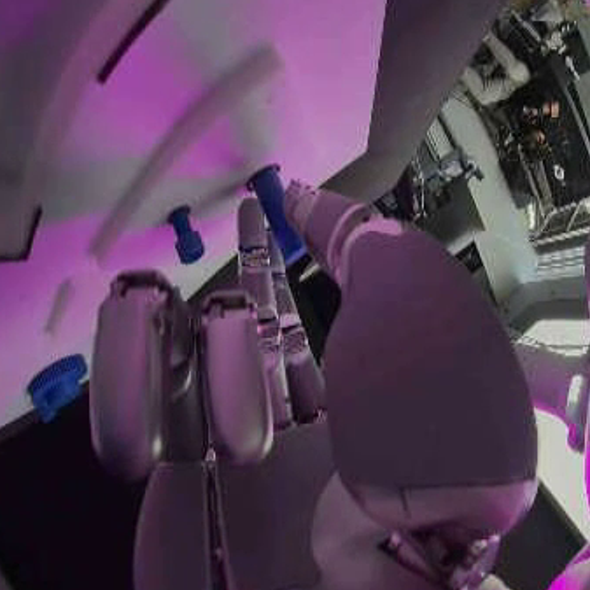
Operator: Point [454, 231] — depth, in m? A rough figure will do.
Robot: That's 1.21 m.
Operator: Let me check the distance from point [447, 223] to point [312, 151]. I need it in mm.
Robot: About 1448 mm apart.
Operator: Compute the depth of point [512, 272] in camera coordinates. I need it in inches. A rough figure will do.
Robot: About 84 in from the camera.
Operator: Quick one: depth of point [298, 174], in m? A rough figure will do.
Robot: 0.16 m, roughly.
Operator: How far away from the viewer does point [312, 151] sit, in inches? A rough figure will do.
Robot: Close to 6 in.
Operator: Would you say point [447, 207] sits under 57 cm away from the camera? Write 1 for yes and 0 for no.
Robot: 0
